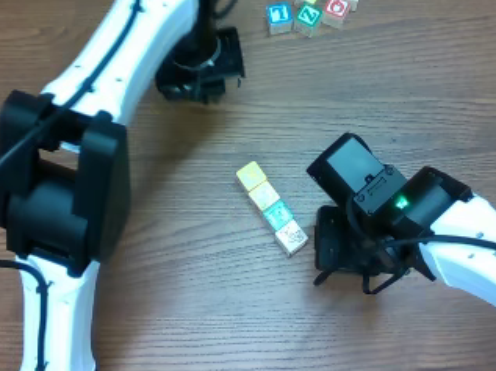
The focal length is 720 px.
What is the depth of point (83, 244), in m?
0.536
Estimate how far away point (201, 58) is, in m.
0.763
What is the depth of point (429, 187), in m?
0.593
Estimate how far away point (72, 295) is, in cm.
58.2
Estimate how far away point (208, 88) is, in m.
0.810
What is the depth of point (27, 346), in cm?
63.4
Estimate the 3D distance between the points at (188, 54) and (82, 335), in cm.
30.1
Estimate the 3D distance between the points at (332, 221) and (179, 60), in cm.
23.7
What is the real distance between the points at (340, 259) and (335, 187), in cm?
11.2
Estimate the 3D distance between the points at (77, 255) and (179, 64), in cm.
29.2
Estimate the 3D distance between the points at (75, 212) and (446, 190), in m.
0.296
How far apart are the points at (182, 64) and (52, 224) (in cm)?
28.7
